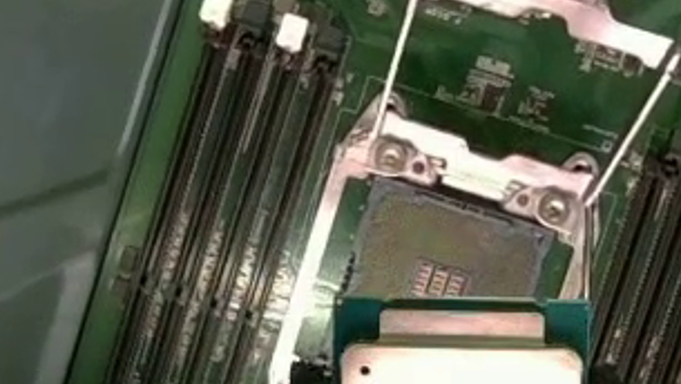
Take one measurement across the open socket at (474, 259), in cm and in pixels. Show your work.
Physical size: about 5.3 cm
Endpoints: (355, 235), (543, 273)
Apparent size = sqrt((543 - 355)^2 + (273 - 235)^2) = 192 px
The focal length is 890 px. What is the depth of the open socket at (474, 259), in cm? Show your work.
Distance from the camera = focal length * physical size / apparent size = 890 * 5.3 / 192 = 24.6 cm
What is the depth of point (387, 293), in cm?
24.6
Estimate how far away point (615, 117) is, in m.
0.25
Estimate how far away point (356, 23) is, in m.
0.25
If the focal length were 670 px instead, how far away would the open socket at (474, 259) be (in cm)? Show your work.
Distance from the camera = focal length * physical size / apparent size = 670 * 5.3 / 192 = 18.5 cm
